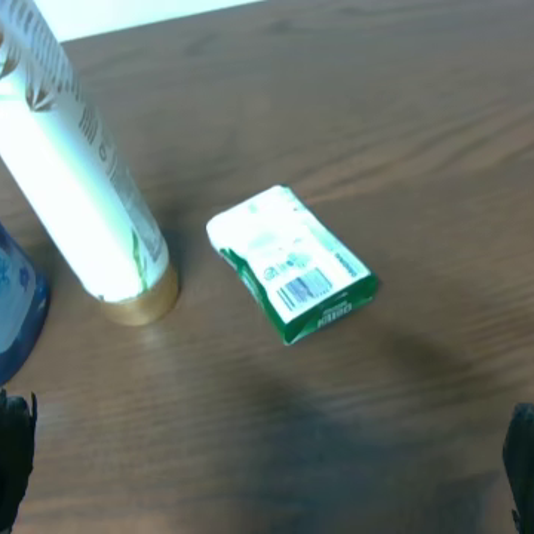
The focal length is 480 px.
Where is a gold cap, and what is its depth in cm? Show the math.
Position in the image: (134, 312)
Edges: (112, 320), (177, 284)
Size in pixels = √((177 - 112)² + (320 - 284)²) = 74 px
Physical size ≈ 4.0 cm
Depth = focal length × physical size / size in pixels = 480 × 4.0 / 74 = 25.9 cm
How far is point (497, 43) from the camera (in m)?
0.416
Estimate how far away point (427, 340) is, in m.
0.239
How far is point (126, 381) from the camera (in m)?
0.246
